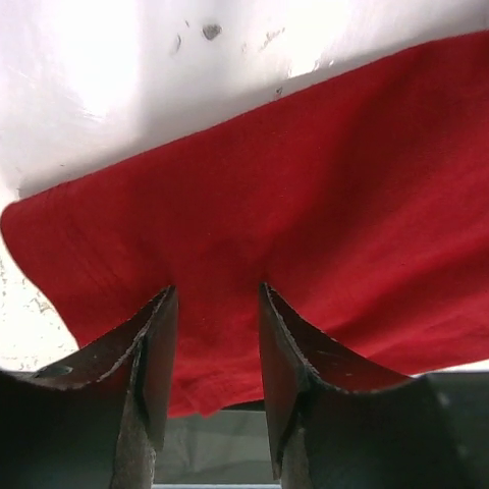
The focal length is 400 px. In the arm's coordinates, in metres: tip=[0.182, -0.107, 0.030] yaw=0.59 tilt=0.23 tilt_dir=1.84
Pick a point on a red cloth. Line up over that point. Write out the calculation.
Red cloth: pixel (375, 193)
Spot straight below the gripper: (213, 279)
Error right in the picture ≈ 0.055 m
Error up in the picture ≈ 0.038 m
Picture right, in the arm's axes = (cos(yaw), sin(yaw)) = (cos(0.59), sin(0.59)) = (0.831, 0.556)
Picture up, in the arm's axes = (-sin(yaw), cos(yaw)) = (-0.556, 0.831)
Move = error right × picture right + error up × picture up = 0.055 × (0.831, 0.556) + 0.038 × (-0.556, 0.831) = (0.025, 0.062) m
Goal = tip + move = (0.182, -0.107) + (0.025, 0.062) = (0.207, -0.045) m
Length of the move = √(0.025² + 0.062²) = 0.067 m
Lined up before the move (within 0.02 m)? 0.067 ≥ 0.02, so no
